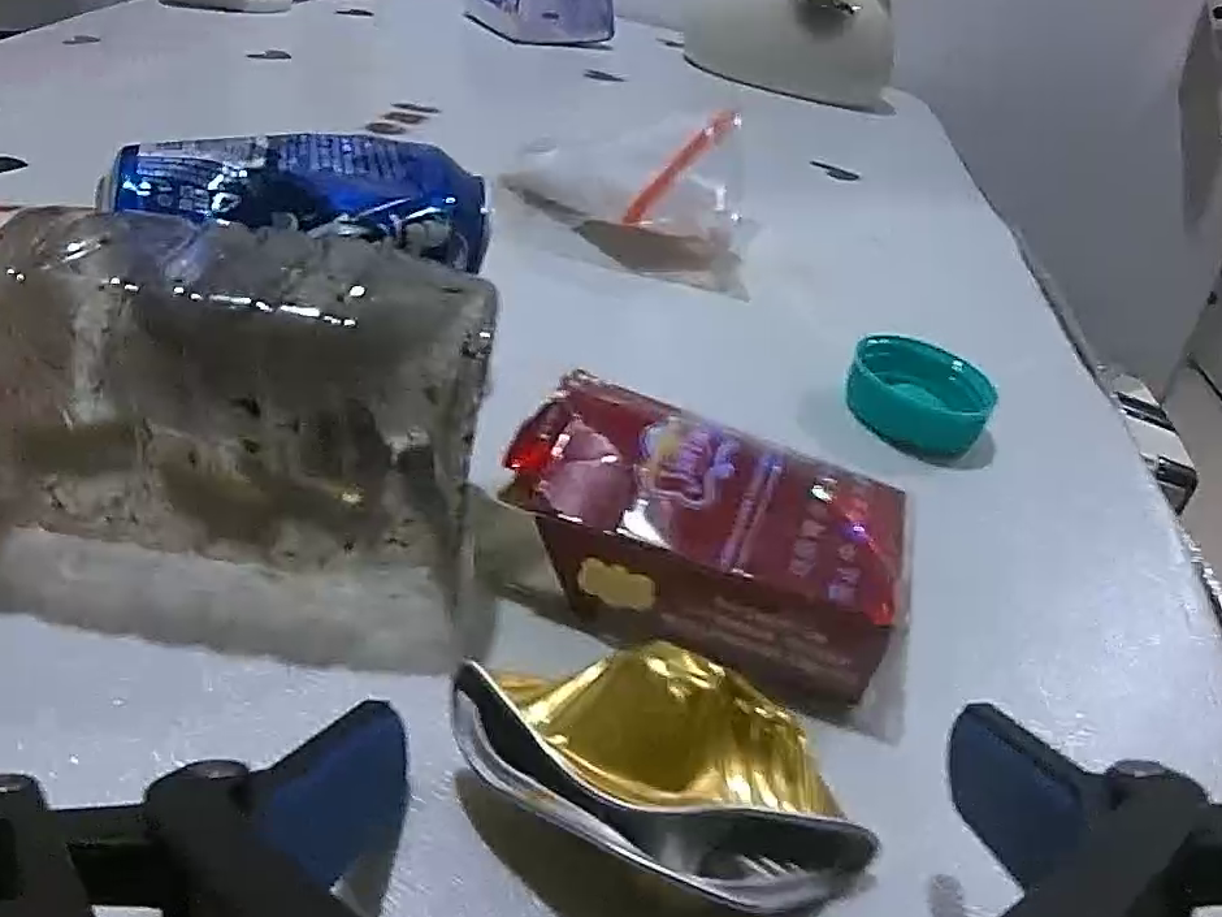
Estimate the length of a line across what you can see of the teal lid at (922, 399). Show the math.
True size ≈ 4.7 cm
Opposite edges: (848, 372), (988, 424)
Size in pixels = √((988 - 848)² + (424 - 372)²) = 149 px
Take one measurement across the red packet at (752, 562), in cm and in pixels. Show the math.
True size ≈ 8.6 cm
Opposite edges: (507, 473), (906, 619)
Size in pixels = √((906 - 507)² + (619 - 473)²) = 425 px
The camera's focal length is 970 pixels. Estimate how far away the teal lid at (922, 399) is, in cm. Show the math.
Depth = focal length · true size / size in pixels = 970 · 4.7 / 149 = 30.6 cm
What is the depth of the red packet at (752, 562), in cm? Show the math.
Depth = focal length · true size / size in pixels = 970 · 8.6 / 425 = 19.6 cm
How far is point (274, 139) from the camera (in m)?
0.24
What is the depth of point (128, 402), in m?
0.16
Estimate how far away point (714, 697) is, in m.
0.15
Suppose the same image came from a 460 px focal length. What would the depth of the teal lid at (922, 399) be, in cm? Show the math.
Depth = focal length · true size / size in pixels = 460 · 4.7 / 149 = 14.5 cm
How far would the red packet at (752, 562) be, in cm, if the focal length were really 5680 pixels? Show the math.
Depth = focal length · true size / size in pixels = 5680 · 8.6 / 425 = 114.9 cm
